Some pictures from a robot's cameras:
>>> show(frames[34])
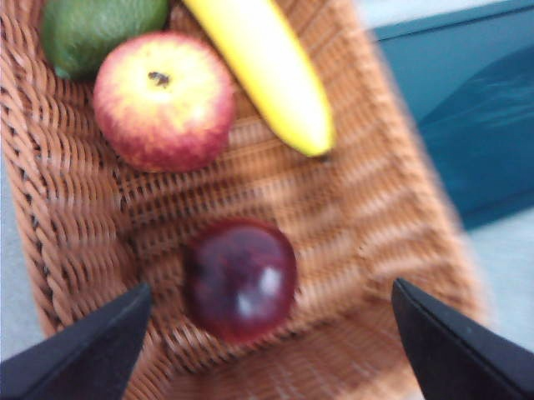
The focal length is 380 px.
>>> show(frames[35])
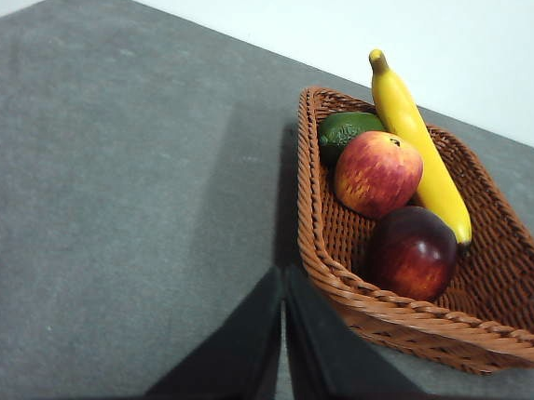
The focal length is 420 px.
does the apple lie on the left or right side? right
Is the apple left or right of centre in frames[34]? left
